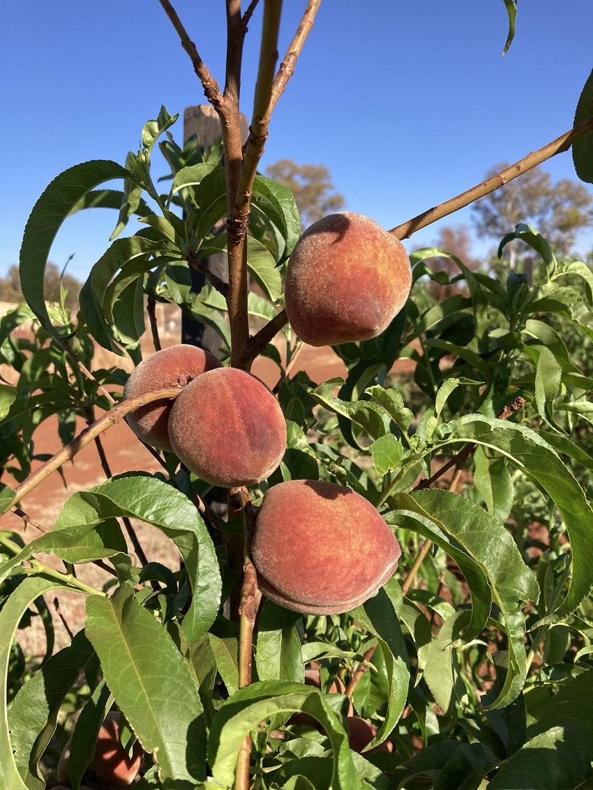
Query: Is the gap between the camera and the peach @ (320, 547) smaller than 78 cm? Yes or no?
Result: yes
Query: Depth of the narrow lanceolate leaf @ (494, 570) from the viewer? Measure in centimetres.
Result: about 33.5 cm
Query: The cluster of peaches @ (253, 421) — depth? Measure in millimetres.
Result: about 348 mm
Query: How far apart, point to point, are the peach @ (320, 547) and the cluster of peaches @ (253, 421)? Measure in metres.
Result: about 0.067 m
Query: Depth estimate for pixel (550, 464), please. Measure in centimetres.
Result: about 34.4 cm
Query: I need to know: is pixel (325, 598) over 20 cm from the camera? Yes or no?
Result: yes
